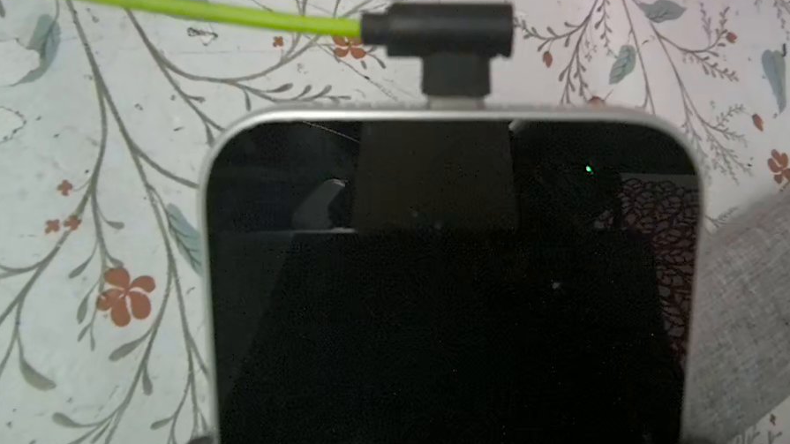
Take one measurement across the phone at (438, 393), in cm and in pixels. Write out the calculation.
Actual span ≈ 7.5 cm
Endpoints: (212, 394), (681, 393)
Span in the image = sqrt((681 - 212)^2 + (394 - 393)^2) = 469 px
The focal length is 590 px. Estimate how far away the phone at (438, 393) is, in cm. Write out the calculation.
Depth = focal length * actual span / span in the image = 590 * 7.5 / 469 = 9.4 cm
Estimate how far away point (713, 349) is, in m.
0.24
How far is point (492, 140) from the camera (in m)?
0.10
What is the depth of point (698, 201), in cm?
9.8
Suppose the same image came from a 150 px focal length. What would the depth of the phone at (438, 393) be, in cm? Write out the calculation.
Depth = focal length * actual span / span in the image = 150 * 7.5 / 469 = 2.4 cm
